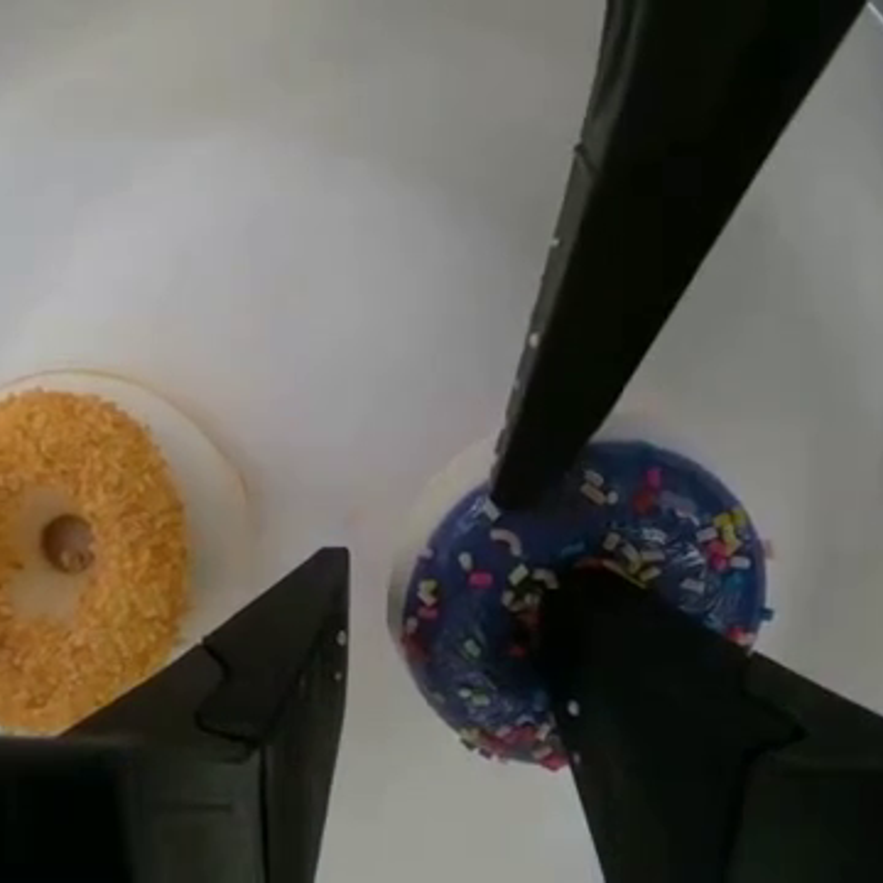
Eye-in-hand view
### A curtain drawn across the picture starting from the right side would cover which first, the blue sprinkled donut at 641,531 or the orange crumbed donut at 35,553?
The blue sprinkled donut.

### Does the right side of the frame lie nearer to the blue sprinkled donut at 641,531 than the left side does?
Yes.

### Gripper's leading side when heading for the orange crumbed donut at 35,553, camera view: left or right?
Left.

